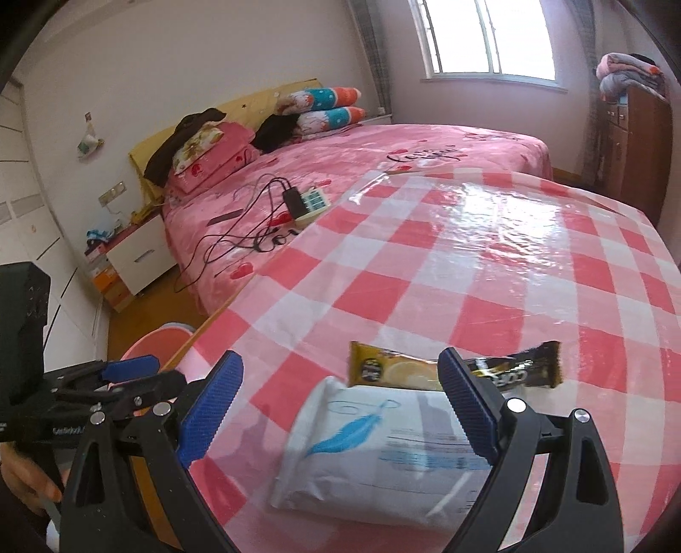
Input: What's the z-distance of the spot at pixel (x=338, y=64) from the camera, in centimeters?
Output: 214 centimeters.
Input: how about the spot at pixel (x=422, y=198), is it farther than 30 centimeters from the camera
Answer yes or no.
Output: Yes.
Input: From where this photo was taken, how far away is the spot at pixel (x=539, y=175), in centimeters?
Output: 88 centimeters.
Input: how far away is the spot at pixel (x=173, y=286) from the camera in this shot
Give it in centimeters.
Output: 151 centimeters.
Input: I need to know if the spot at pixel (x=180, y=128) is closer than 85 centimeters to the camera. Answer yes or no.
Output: No.
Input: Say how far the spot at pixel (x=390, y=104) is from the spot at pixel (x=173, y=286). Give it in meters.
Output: 2.87 meters.
